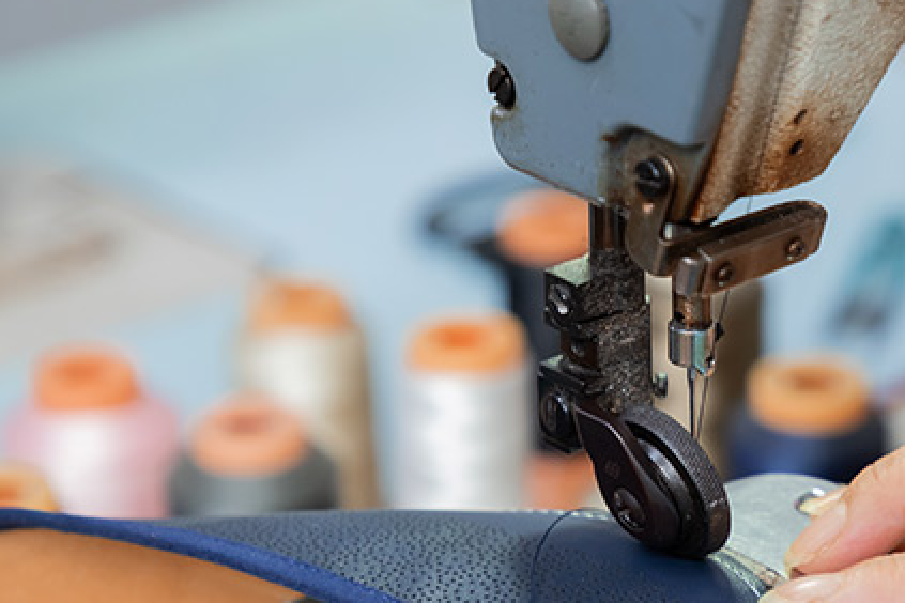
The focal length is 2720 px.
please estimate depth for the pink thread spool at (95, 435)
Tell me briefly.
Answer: Depth: 100.2 cm.
